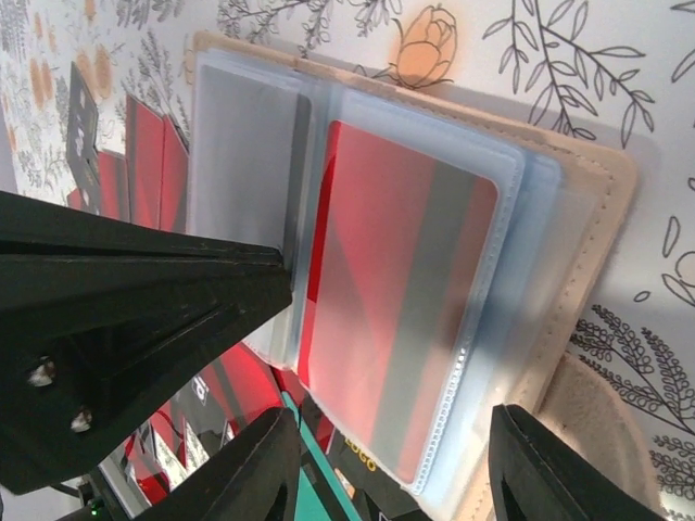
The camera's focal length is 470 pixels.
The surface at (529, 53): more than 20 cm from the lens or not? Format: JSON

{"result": false}

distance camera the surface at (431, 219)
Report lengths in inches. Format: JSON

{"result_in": 4.1}

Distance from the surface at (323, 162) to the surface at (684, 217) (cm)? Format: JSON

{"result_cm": 8.5}

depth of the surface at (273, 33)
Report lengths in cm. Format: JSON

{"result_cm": 15.2}

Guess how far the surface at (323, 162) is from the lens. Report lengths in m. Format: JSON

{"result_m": 0.127}

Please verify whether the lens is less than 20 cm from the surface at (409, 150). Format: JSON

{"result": true}

